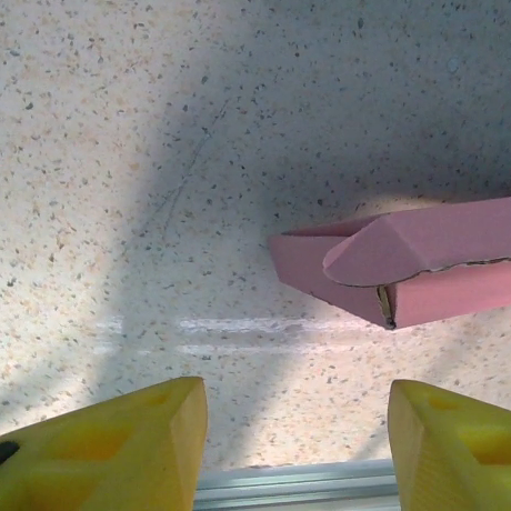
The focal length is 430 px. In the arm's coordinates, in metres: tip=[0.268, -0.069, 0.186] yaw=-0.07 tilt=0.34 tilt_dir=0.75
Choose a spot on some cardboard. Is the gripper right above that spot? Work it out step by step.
Cardboard: at (400, 269)
Going straight down, the gripper lands at: (229, 237)
Error right in the image ~ 0.030 m
Error up in the image ~ 0.023 m, ignoring height (the point only appears below the landing spot because of the viewpoint)
Image right, in the arm's axes = (cos(yaw), sin(yaw)) = (cos(-0.07), sin(-0.07)) = (0.998, -0.070)
Image up, in the arm's axes = (-sin(yaw), cos(yaw)) = (0.070, 0.998)
Move = error right * image right + error up * image up = 0.030 * (0.998, -0.070) + 0.023 * (0.070, 0.998) = (0.032, 0.021) m
Target = tip + move = (0.268, -0.069) + (0.032, 0.021) = (0.300, -0.048) m
Length of the move = sqrt(0.032**2 + 0.021**2) = 0.038 m
Lined up (within 0.02 m)? 0.038 >= 0.02, so no
